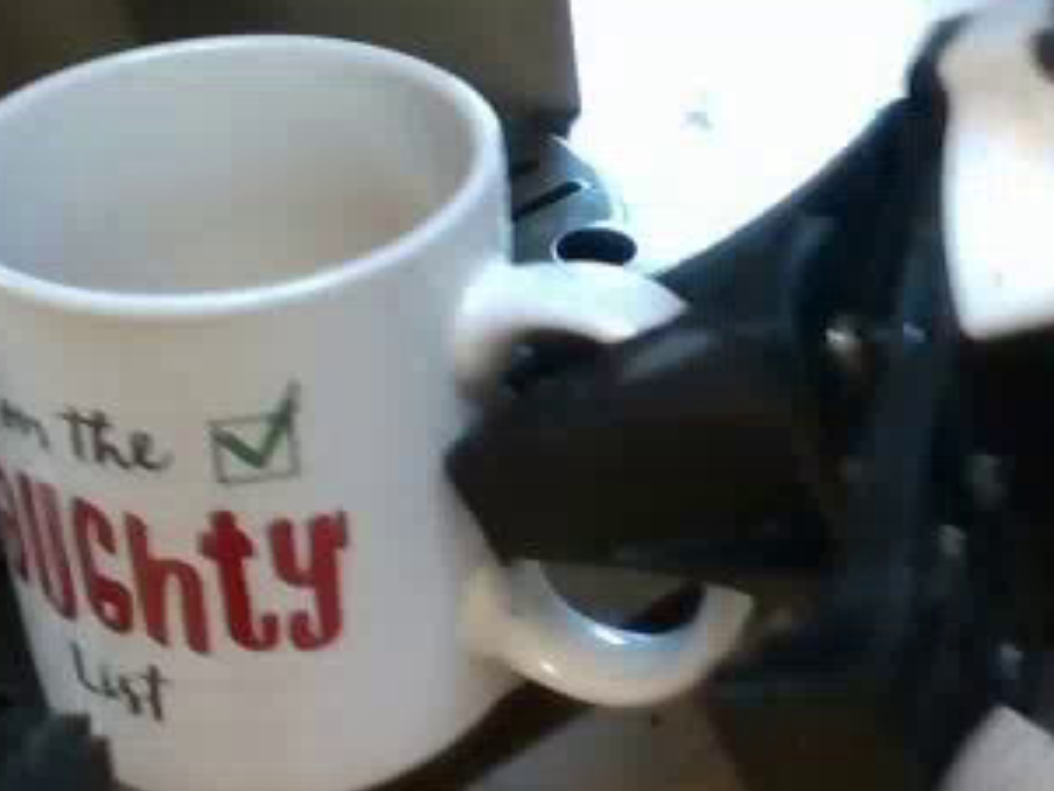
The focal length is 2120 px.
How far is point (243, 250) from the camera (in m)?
0.35
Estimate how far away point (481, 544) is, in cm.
31.8
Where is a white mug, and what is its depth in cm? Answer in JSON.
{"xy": [222, 404], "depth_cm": 28.0}
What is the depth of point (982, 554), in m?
0.23
